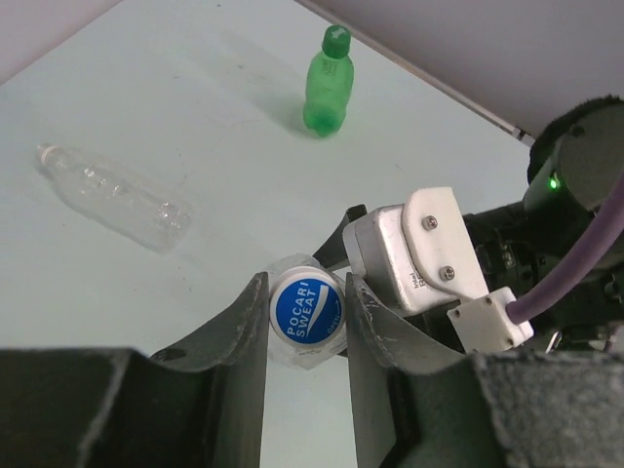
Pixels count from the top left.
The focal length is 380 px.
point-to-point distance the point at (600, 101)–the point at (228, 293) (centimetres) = 40.6
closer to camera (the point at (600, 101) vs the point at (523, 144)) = point at (600, 101)
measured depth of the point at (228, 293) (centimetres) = 46.9
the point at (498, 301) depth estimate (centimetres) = 12.5
